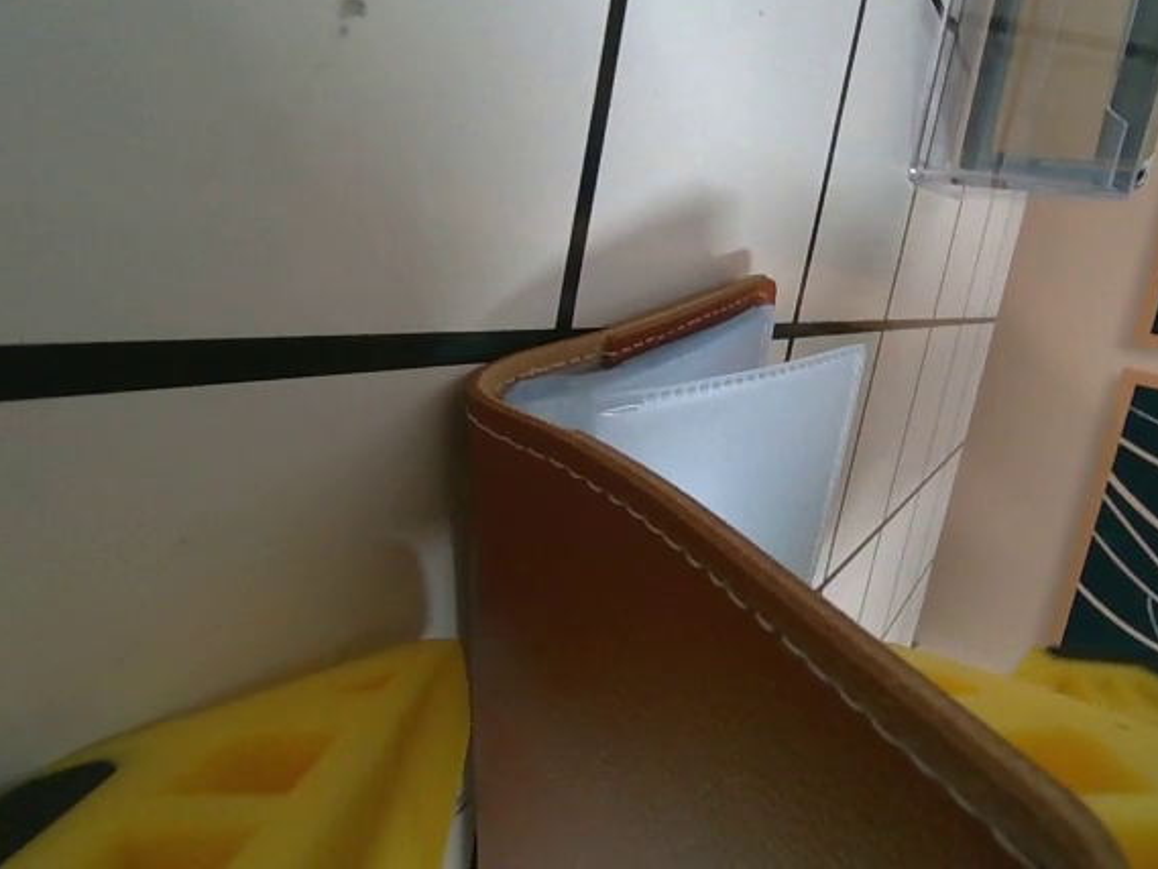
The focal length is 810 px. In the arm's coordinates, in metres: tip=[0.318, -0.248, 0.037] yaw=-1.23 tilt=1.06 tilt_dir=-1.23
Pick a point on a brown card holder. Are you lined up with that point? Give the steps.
Brown card holder: pixel (678, 711)
Where the gripper would land if lowered vertically: (464, 596)
Offset right in the picture: about -0.013 m (as if seen from straight overhead; perspective puts the point's pixel right of the landing spot)
Offset up in the picture: about 0.013 m (as if seen from straight overhead; perspective puts the point's pixel below the landing spot)
Picture right, in the arm's axes = (cos(yaw), sin(yaw)) = (cos(-1.23), sin(-1.23)) = (0.334, -0.942)
Picture up, in the arm's axes = (-sin(yaw), cos(yaw)) = (0.942, 0.334)
Move = offset right * picture right + offset up * picture up = -0.013 * (0.334, -0.942) + 0.013 * (0.942, 0.334) = (0.008, 0.017) m
Target = tip + move = (0.318, -0.248) + (0.008, 0.017) = (0.326, -0.231) m
Distance to move = sqrt(0.008^2 + 0.017^2) = 0.019 m
Lined up (within 0.02 m)? 0.019 < 0.02, so yes
